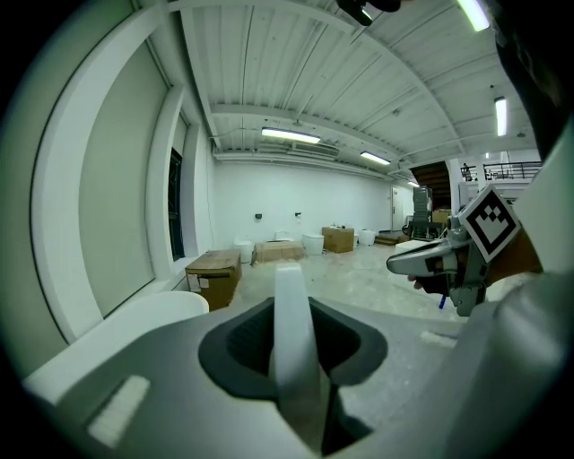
How far apart, point to point, are the surface at (238, 270) and the surface at (282, 248), in metres?
About 0.48 metres apart.
Depth estimate for the surface at (378, 255), please. In metres, please.
2.92 metres from the camera.
Depth of the surface at (238, 270) from the viewer, in metres?
Around 1.25 metres.
Please verify whether the lens is less than 7.2 metres from the surface at (241, 220).
Yes.
Straight-line distance, the surface at (241, 220) to the surface at (192, 125), in metres?
~2.12 metres
Which is nearer to us in this shot, the surface at (192, 125) or the surface at (249, 257)?
the surface at (192, 125)
is the surface at (191, 145) further away than 3.4 metres from cam
No.
